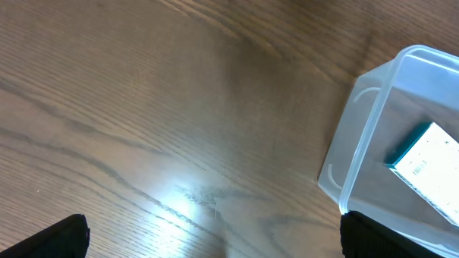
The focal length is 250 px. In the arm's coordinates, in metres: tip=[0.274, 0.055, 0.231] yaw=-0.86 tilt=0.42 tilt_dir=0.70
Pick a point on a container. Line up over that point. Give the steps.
Container: at (407, 94)
Going straight down, the gripper lands at: (220, 156)
Error right in the picture ≈ 0.251 m
Error up in the picture ≈ 0.088 m
Picture right, in the arm's axes = (cos(yaw), sin(yaw)) = (cos(-0.86), sin(-0.86)) = (0.652, -0.758)
Picture up, in the arm's axes = (-sin(yaw), cos(yaw)) = (0.758, 0.652)
Move = error right * picture right + error up * picture up = 0.251 * (0.652, -0.758) + 0.088 * (0.758, 0.652) = (0.230, -0.133) m
Target = tip + move = (0.274, 0.055) + (0.230, -0.133) = (0.504, -0.078) m
Distance to move = sqrt(0.230^2 + (-0.133)^2) = 0.266 m
Already lined up (within 0.02 m)? 0.266 >= 0.02, so no
